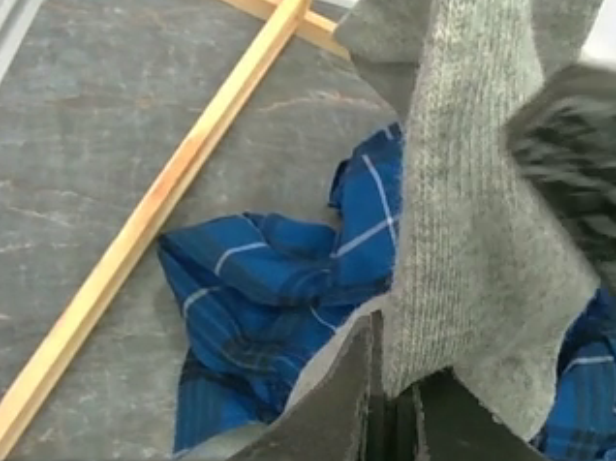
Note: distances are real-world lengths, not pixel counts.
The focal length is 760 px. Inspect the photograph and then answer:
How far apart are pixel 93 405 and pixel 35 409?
35 millimetres

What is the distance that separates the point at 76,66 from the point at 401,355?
1.897ft

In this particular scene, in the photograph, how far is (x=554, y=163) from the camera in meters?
0.075

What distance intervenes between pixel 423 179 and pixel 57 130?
1.749ft

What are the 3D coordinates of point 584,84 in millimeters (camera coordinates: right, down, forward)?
(26, -14, 69)

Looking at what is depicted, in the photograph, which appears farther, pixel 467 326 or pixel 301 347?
pixel 301 347

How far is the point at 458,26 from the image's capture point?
9.9cm

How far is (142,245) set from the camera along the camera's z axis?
1.713 feet

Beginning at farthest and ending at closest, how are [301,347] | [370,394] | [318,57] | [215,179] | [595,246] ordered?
[318,57]
[215,179]
[301,347]
[370,394]
[595,246]

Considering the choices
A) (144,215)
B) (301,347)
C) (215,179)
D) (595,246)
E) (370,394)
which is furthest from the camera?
(215,179)

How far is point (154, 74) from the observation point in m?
0.638

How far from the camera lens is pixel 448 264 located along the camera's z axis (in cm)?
10.5

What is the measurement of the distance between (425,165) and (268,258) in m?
0.381

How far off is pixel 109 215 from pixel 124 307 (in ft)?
0.242

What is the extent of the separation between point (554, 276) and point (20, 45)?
0.590 m

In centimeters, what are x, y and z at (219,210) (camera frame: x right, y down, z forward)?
(-6.4, -1.5, 57.9)

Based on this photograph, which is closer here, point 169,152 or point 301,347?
point 301,347

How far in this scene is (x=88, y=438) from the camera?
0.474 m

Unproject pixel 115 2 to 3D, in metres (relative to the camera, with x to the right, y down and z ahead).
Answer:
(-0.162, -0.194, 0.671)

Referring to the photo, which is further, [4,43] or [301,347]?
[4,43]

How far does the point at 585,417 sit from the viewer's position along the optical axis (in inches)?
16.17

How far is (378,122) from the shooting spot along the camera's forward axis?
0.656m

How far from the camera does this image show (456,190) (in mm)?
104
